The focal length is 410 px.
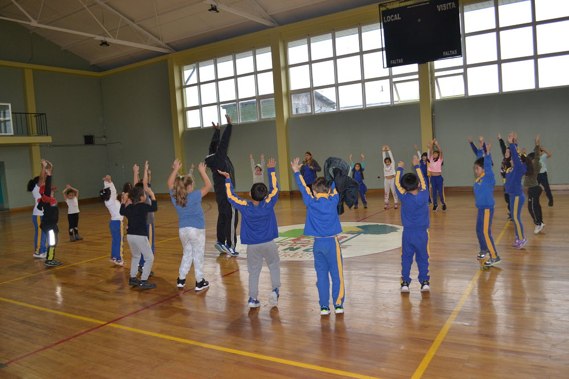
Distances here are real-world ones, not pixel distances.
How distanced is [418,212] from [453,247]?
2.45 meters

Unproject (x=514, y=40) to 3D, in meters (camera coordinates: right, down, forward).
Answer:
(7.51, -4.89, 13.27)

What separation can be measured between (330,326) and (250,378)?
1.07 metres

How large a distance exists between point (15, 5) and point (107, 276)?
1712 centimetres

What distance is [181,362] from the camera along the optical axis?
333 centimetres

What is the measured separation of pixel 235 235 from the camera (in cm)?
721

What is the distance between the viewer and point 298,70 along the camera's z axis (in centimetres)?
1703

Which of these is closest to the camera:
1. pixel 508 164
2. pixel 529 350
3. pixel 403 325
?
pixel 529 350

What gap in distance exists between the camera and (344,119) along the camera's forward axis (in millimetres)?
16125

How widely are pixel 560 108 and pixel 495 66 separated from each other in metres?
2.39

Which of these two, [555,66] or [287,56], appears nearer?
[555,66]

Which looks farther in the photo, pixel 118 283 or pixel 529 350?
pixel 118 283

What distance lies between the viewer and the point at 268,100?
17.8 metres

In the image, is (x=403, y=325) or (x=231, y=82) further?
(x=231, y=82)

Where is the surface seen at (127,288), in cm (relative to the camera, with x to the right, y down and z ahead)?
(-218, 138, 562)

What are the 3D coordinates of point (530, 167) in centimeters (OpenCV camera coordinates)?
(404, -36, 667)

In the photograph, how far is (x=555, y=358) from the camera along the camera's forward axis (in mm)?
2910

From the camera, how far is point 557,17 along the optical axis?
12.6 m

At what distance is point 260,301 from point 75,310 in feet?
7.35

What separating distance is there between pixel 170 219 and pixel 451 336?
1014 cm

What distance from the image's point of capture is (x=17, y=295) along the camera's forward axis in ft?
18.4

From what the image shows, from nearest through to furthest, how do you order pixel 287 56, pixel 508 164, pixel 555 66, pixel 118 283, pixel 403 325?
1. pixel 403 325
2. pixel 118 283
3. pixel 508 164
4. pixel 555 66
5. pixel 287 56

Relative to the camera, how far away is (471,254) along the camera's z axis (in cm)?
596
